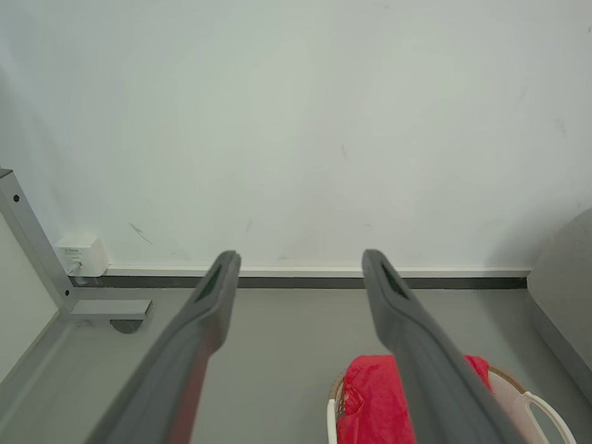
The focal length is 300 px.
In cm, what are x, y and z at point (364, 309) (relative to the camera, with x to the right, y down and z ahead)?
(17.1, 21.8, 73.6)

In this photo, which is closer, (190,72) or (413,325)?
(413,325)

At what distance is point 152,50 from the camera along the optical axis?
51.9cm

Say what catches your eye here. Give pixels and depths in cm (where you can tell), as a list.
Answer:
- wall [293, 123]: 58.4 cm
- white box [80, 254]: 68.6 cm
- basket [540, 410]

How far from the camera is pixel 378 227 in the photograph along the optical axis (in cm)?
70.6

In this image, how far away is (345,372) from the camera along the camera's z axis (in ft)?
1.421

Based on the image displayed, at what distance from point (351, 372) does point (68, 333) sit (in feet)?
2.130

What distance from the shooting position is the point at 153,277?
0.767 meters

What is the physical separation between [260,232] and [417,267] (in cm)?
41.1

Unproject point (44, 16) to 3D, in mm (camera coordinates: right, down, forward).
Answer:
(-421, -345, 489)

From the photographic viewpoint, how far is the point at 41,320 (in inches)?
22.27

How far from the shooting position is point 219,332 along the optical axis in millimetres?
83

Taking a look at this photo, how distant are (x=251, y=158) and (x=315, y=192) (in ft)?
0.506

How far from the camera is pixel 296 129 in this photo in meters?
0.590

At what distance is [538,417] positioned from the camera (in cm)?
50.8

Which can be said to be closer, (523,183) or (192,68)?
(192,68)

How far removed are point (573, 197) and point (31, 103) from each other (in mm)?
1147

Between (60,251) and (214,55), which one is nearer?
(214,55)
